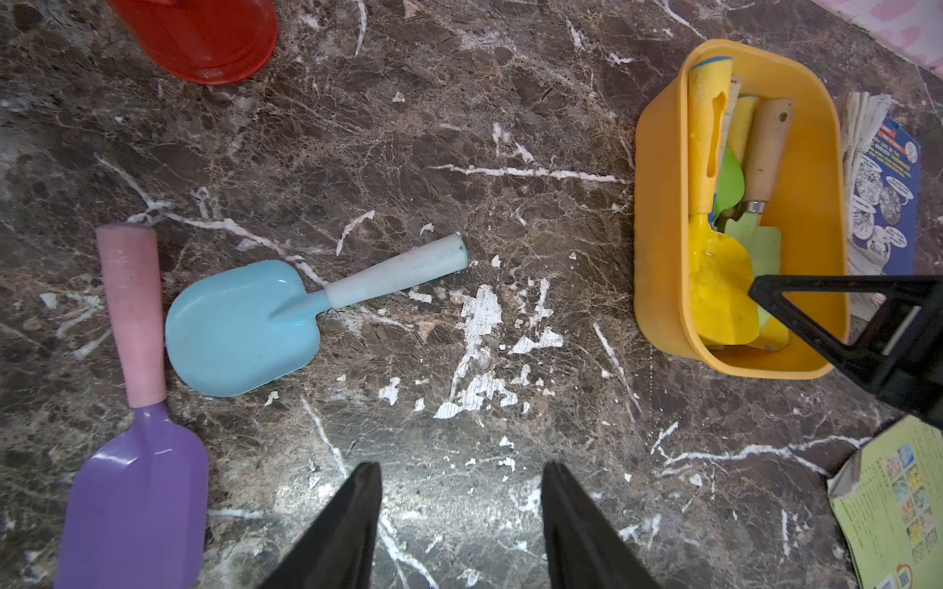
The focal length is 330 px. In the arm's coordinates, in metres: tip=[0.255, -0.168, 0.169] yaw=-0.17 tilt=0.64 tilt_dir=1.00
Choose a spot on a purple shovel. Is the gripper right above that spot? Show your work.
Purple shovel: pixel (133, 484)
Spot straight below the gripper: (400, 390)
Offset right in the image ≈ -0.158 m
Offset up in the image ≈ -0.044 m
Image right, in the arm's axes = (cos(yaw), sin(yaw)) = (cos(-0.17), sin(-0.17)) = (0.986, -0.169)
Image up, in the arm's axes = (-sin(yaw), cos(yaw)) = (0.169, 0.986)
Move = offset right × image right + offset up × image up = -0.158 × (0.986, -0.169) + (-0.044) × (0.169, 0.986) = (-0.163, -0.017) m
New position = tip + move = (0.255, -0.168) + (-0.163, -0.017) = (0.092, -0.185) m
Length of the move = √((-0.163)² + (-0.017)²) = 0.164 m
Lined up (within 0.02 m)? 0.164 ≥ 0.02, so no
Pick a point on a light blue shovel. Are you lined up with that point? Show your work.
Light blue shovel: pixel (240, 326)
Spot straight below the gripper: (400, 390)
Offset right in the image ≈ -0.106 m
Offset up in the image ≈ 0.044 m
Image right, in the arm's axes = (cos(yaw), sin(yaw)) = (cos(-0.17), sin(-0.17)) = (0.986, -0.169)
Image up, in the arm's axes = (-sin(yaw), cos(yaw)) = (0.169, 0.986)
Move = offset right × image right + offset up × image up = -0.106 × (0.986, -0.169) + 0.044 × (0.169, 0.986) = (-0.097, 0.061) m
New position = tip + move = (0.255, -0.168) + (-0.097, 0.061) = (0.158, -0.107) m
Length of the move = √((-0.097)² + 0.061²) = 0.115 m
Lined up (within 0.02 m)? 0.115 ≥ 0.02, so no
